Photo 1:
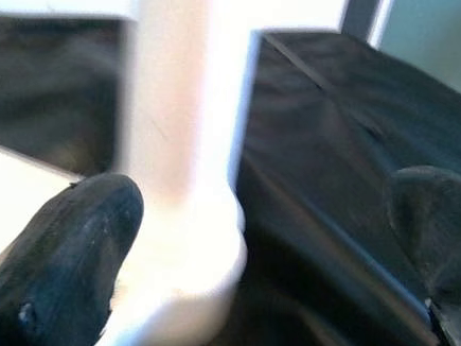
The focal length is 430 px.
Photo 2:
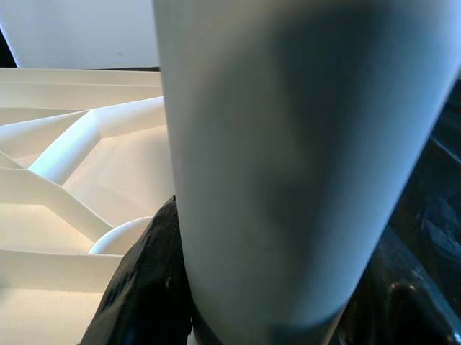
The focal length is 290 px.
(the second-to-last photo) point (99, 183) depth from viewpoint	0.086 m
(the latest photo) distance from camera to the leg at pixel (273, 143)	0.052 m
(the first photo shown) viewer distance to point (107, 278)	0.080 m
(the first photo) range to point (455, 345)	0.079 m
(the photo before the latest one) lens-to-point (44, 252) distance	0.065 m
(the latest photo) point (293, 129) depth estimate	0.050 m
